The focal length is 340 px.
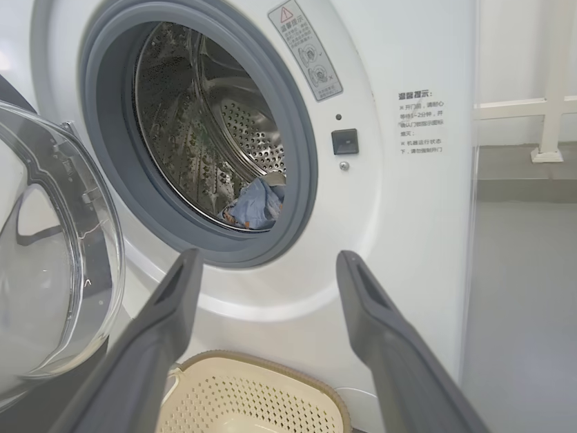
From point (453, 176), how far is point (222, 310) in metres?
0.363

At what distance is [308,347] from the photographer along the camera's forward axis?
0.436 m

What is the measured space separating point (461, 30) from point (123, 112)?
1.346 ft

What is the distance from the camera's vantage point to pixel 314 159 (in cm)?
31.4

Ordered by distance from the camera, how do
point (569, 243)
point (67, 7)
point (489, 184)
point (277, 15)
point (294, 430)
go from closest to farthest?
point (277, 15)
point (67, 7)
point (294, 430)
point (569, 243)
point (489, 184)

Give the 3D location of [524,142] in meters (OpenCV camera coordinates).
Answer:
(0.637, -0.201, 0.953)

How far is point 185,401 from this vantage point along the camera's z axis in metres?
0.506

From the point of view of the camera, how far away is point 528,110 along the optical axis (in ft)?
2.827

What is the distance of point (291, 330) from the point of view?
43.4 centimetres

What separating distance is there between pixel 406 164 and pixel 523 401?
1.510 feet

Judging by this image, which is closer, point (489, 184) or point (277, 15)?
point (277, 15)

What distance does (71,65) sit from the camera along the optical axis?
14.88 inches

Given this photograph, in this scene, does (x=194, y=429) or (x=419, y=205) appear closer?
(x=419, y=205)

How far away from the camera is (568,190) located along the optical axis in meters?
0.838

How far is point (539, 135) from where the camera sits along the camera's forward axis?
923mm

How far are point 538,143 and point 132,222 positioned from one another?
3.361 ft

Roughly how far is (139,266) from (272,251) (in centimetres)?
25.6

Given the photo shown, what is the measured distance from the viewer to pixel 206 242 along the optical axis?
0.475 meters

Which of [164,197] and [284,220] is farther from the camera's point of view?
[164,197]

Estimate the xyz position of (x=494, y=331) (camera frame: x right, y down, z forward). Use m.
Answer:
(0.353, 0.198, 0.612)

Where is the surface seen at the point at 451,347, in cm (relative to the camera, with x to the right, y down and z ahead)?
(15.2, 12.4, 33.3)

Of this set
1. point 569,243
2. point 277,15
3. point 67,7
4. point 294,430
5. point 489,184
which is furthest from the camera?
point 489,184

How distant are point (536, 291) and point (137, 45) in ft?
2.578
